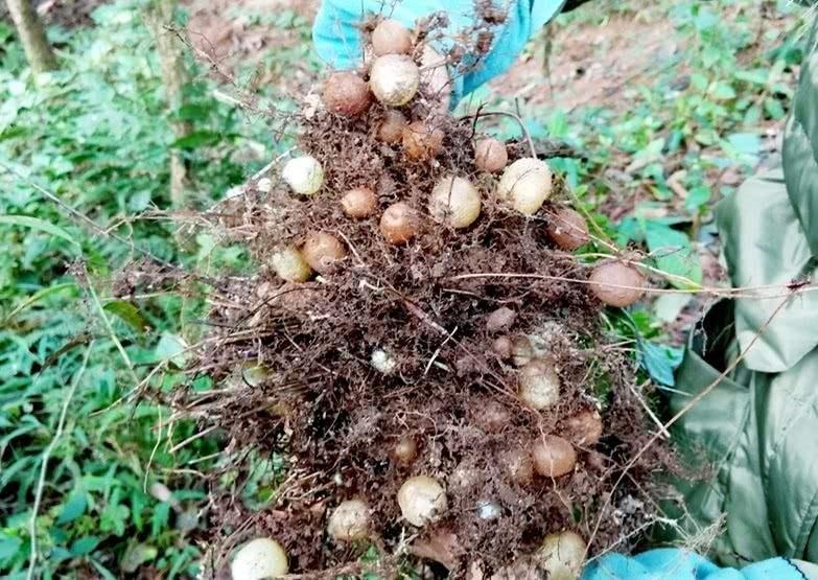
the brown tuber located at 616,283 depth value (m): 0.534
camera range to the spot at 812,213 (m): 0.601
the brown tuber located at 616,283 distance from the green leaf located at 674,255 (m): 0.278
the green leaf located at 674,255 camera depth (m): 0.798
the spot at 126,144 depth value (m): 0.950
the spot at 212,175 depth from viewpoint (m): 0.956
the spot at 293,372 camera distance (m): 0.534
